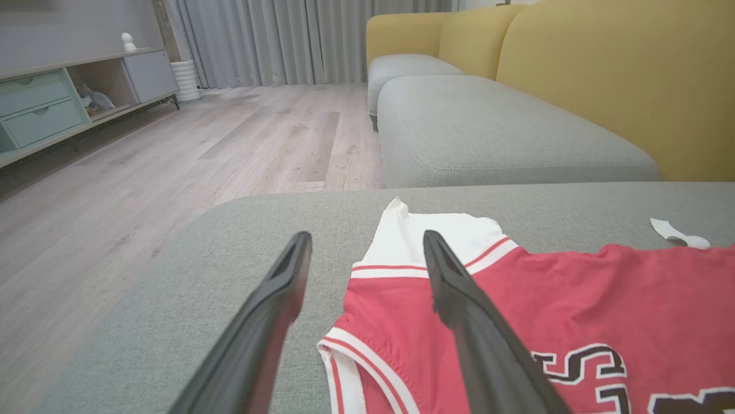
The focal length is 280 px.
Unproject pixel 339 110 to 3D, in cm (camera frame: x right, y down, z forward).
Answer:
(-21.8, -87.2, 223.4)

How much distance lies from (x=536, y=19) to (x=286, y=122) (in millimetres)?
1551

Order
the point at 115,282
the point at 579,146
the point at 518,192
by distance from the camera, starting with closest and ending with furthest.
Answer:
the point at 518,192, the point at 579,146, the point at 115,282

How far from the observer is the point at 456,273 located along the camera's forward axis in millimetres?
82

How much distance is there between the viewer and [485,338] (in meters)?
0.07

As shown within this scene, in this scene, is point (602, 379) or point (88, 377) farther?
point (88, 377)

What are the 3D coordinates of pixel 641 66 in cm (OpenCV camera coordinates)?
(67.4, -37.5, 65.0)

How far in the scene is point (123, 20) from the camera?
2.14 metres

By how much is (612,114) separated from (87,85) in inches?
114.95

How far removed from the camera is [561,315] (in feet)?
0.69

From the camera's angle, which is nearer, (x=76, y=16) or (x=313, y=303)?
(x=313, y=303)

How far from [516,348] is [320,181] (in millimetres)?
1205

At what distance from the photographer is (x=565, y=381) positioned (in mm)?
175

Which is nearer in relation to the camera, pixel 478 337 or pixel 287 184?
pixel 478 337

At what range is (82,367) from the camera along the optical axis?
20.9cm

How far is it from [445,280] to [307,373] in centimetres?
15.7

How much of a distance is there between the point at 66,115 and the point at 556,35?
235.3cm

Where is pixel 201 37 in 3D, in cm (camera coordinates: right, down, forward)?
(-180.0, -198.9, 297.3)

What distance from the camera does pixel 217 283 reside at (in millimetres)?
272

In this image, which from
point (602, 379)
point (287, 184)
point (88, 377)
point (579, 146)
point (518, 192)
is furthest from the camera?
point (287, 184)

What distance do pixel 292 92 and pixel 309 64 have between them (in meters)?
0.58

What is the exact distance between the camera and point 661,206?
0.34 meters

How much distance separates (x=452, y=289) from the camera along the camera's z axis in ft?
0.26
